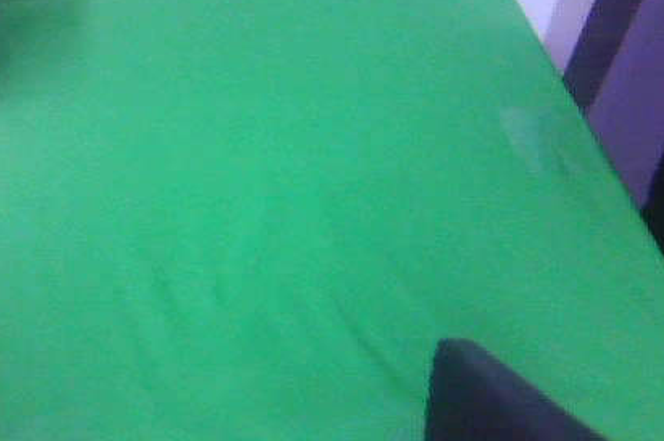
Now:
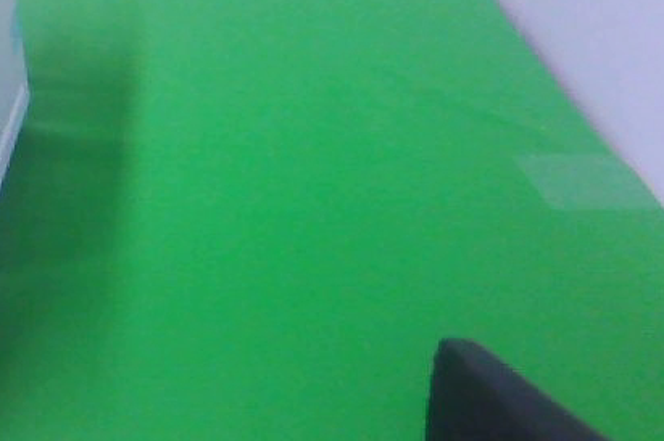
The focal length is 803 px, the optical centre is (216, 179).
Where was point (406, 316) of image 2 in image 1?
[285, 20]
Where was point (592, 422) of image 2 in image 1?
[396, 73]
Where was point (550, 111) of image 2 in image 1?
out of view
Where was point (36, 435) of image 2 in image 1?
[38, 94]
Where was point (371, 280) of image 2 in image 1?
[263, 0]
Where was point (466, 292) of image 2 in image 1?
[329, 4]
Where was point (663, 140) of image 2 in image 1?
out of view
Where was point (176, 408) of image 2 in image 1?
[128, 77]
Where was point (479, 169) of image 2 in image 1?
out of view
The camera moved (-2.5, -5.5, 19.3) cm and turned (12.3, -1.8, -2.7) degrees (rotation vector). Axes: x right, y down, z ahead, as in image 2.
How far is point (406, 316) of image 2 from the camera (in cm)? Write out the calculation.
Same point in image 1: (285, 20)
Lens distortion: small
Corrected for the turn = (285, 20) rotated by (-12.3, 1.8, 2.7) degrees = (312, 198)
Disparity in y = 198 - 316 = -118 px
Pixels from centre = 198 - 179 = 19 px
Depth = (focal length × move down - pixels from centre × move ahead) / disparity = (803 × (-5.5) - 19 × 19.3) / (-118) = (-4416.5 - 366.7) / (-118) = -4783.2 / (-118) = 40.5 cm
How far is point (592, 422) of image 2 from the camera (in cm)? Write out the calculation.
Same point in image 1: (396, 73)
Lens distortion: small
Corrected for the turn = (396, 73) rotated by (-12.3, 1.8, 2.7) degrees = (423, 255)
Disparity in x = 423 - 592 = -169 px
Pixels from centre = 423 - 216 = 207 px
Depth = (focal length × move right - pixels from centre × move ahead) / disparity = (803 × (-2.5) - 207 × 19.3) / (-169) = (-2007.5 - 3995.1) / (-169) = -6002.6 / (-169) = 35.5 cm
